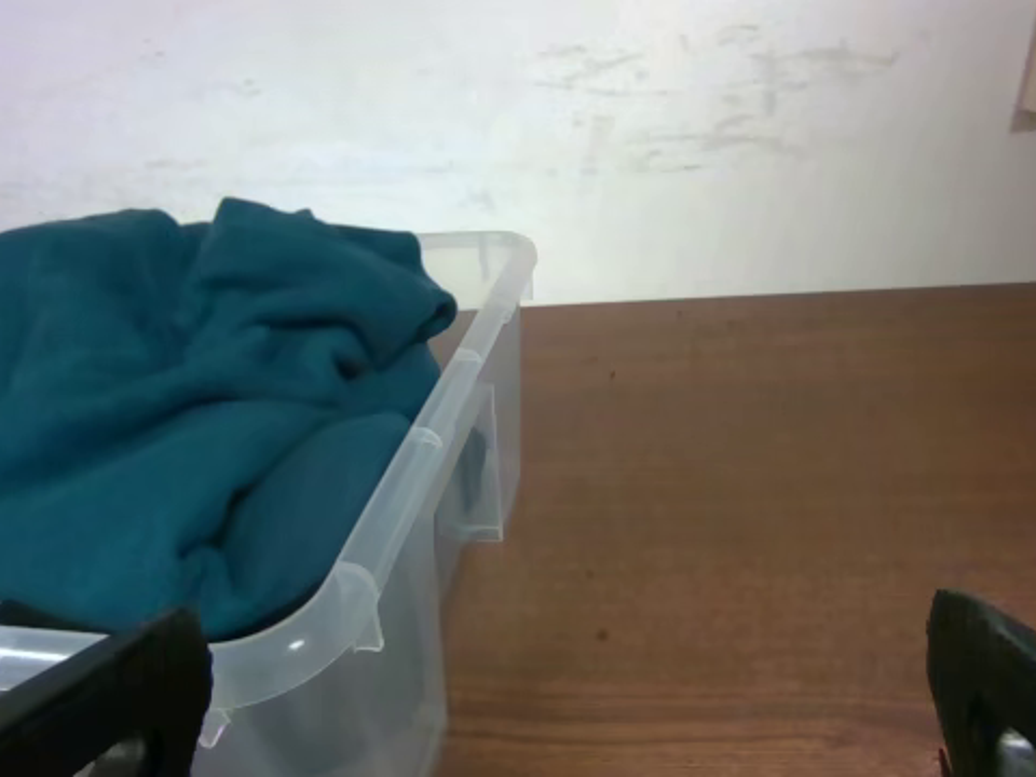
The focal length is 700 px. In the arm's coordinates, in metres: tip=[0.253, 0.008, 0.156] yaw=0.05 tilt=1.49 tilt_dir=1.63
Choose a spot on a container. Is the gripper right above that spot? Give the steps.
Container: pixel (326, 698)
Where the gripper would land: below the image
Gap right in the image ≈ -0.060 m
Gap up in the image ≈ 0.050 m
Image right, in the arm's axes = (cos(yaw), sin(yaw)) = (cos(0.05), sin(0.05)) = (0.999, 0.050)
Image up, in the arm's axes = (-sin(yaw), cos(yaw)) = (-0.050, 0.999)
Move = gap right × image right + gap up × image up = -0.060 × (0.999, 0.050) + 0.050 × (-0.050, 0.999) = (-0.062, 0.047) m
Target = tip + move = (0.253, 0.008) + (-0.062, 0.047) = (0.191, 0.055) m
Length of the move = √((-0.062)² + 0.047²) = 0.078 m
Lined up (within 0.02 m)? 0.078 ≥ 0.02, so no
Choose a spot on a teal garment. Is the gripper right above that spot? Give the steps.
Teal garment: pixel (169, 376)
Where the gripper would land: below the image
Gap right in the image ≈ -0.124 m
Gap up in the image ≈ 0.134 m
Image right, in the arm's axes = (cos(yaw), sin(yaw)) = (cos(0.05), sin(0.05)) = (0.999, 0.050)
Image up, in the arm's axes = (-sin(yaw), cos(yaw)) = (-0.050, 0.999)
Move = gap right × image right + gap up × image up = -0.124 × (0.999, 0.050) + 0.134 × (-0.050, 0.999) = (-0.131, 0.128) m
Target = tip + move = (0.253, 0.008) + (-0.131, 0.128) = (0.122, 0.136) m
Length of the move = √((-0.131)² + 0.128²) = 0.183 m
Lined up (within 0.02 m)? 0.183 ≥ 0.02, so no
